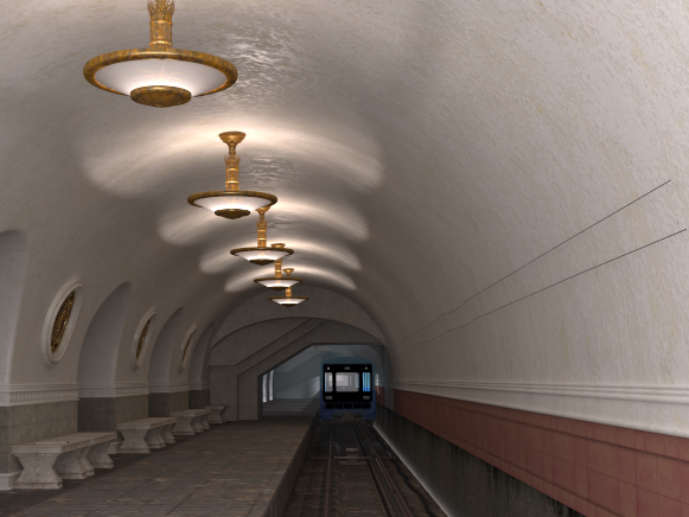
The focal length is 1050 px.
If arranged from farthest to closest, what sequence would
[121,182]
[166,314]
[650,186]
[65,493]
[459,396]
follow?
[166,314], [459,396], [121,182], [65,493], [650,186]

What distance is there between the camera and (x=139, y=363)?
19.9 m

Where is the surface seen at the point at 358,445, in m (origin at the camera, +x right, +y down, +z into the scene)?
(0.51, 6.79, 38.18)

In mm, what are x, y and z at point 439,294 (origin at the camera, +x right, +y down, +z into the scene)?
(1311, 507, 14769)

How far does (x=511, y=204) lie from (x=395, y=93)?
4.21 feet

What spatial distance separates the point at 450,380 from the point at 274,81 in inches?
304

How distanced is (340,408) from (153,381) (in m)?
17.3

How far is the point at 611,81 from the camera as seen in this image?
17.0ft

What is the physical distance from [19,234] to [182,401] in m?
15.5

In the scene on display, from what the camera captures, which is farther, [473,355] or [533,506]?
[473,355]

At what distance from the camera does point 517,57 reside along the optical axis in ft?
19.8

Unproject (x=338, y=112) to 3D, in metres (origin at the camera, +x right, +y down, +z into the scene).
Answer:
(-0.06, -1.38, 10.00)

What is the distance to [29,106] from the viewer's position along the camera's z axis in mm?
8719

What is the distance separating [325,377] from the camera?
40638mm

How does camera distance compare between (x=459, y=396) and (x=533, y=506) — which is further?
(x=459, y=396)

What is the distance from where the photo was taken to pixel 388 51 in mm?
7625

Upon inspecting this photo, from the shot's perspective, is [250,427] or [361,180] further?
[250,427]

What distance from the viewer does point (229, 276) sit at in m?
24.3

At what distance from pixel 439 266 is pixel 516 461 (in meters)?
3.60

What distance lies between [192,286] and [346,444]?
18.3 m

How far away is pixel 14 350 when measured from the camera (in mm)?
12202

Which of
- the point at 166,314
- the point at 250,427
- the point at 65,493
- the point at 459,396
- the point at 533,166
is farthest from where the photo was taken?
the point at 250,427

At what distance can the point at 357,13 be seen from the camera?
23.6ft
